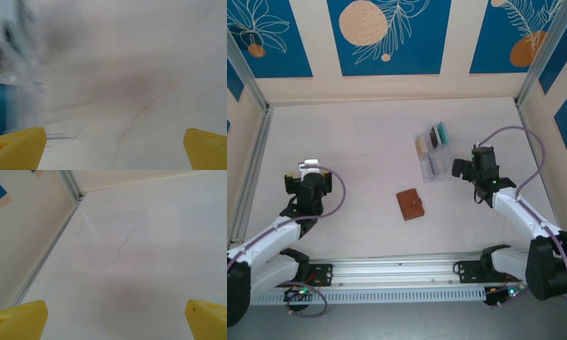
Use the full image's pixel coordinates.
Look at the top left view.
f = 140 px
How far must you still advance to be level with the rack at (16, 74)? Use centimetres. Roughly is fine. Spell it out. Fifteen centimetres.
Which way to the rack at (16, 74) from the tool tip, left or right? Left.
